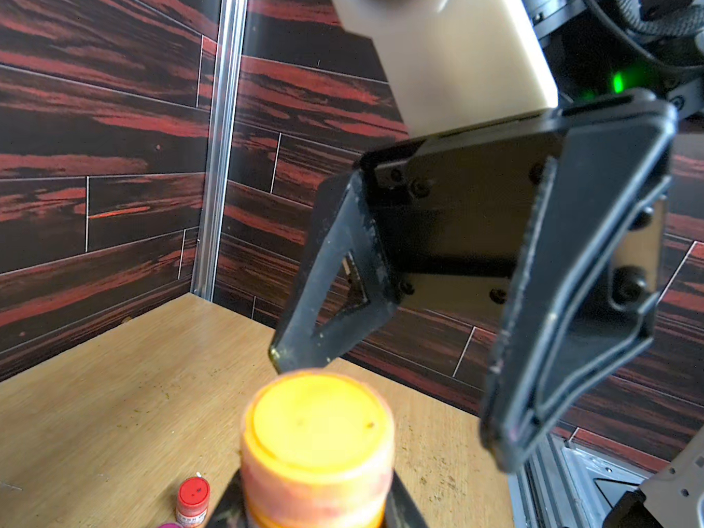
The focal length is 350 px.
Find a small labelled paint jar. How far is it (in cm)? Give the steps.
Location: (318, 447)
Edges: (242, 480), (391, 480)
Span in the image = 391 − 242 = 149 px
Real span ≈ 2.9 cm
Depth = focal length × real span ÷ span in the image = 350 × 2.9 ÷ 149 = 6.8 cm
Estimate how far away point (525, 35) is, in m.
0.102
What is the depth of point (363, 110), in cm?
60.7
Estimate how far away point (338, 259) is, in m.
0.133
